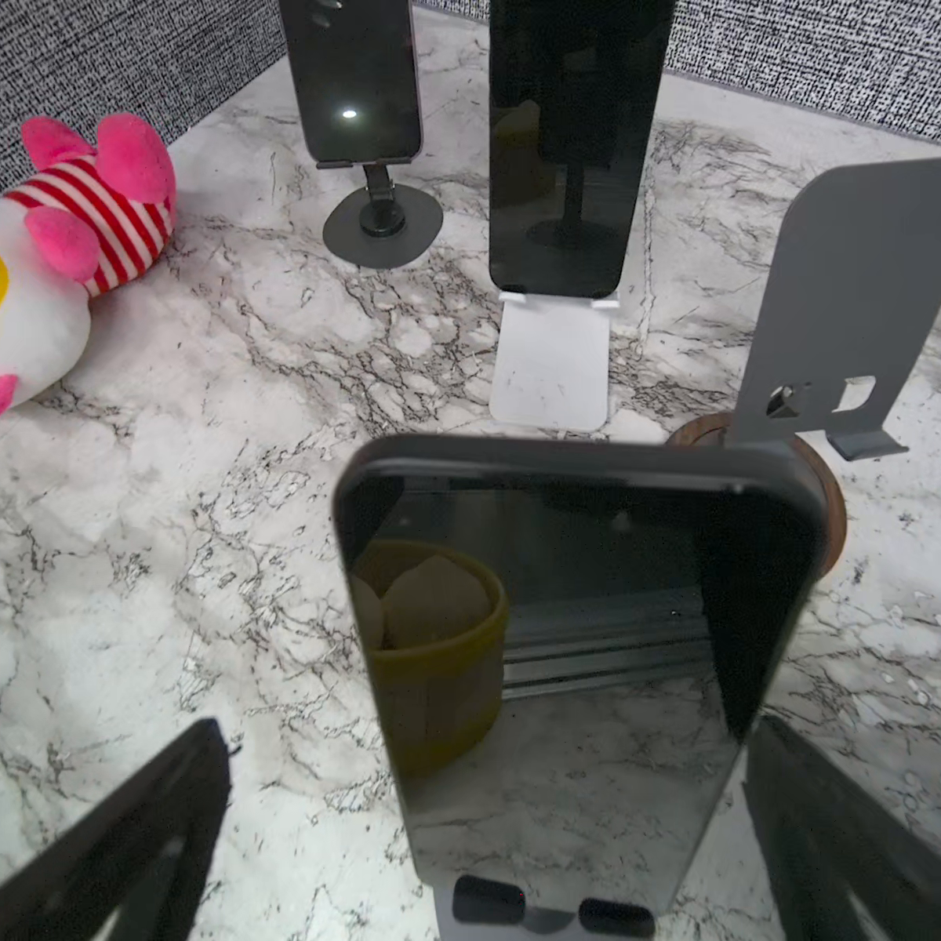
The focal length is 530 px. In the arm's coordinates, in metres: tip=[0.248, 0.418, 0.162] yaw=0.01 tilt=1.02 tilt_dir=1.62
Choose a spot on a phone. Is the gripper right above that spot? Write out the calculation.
Phone: pixel (575, 652)
Spot straight below the gripper: (481, 756)
Gap right in the image ≈ 0.017 m
Gap up in the image ≈ 0.012 m
Image right, in the arm's axes = (cos(yaw), sin(yaw)) = (cos(0.01), sin(0.01)) = (1.000, 0.010)
Image up, in the arm's axes = (-sin(yaw), cos(yaw)) = (-0.010, 1.000)
Move = gap right × image right + gap up × image up = 0.017 × (1.000, 0.010) + 0.012 × (-0.010, 1.000) = (0.017, 0.012) m
Goal = tip + move = (0.248, 0.418) + (0.017, 0.012) = (0.265, 0.430) m
Length of the move = √(0.017² + 0.012²) = 0.021 m
Lined up (within 0.02 m)? 0.021 ≥ 0.02, so no
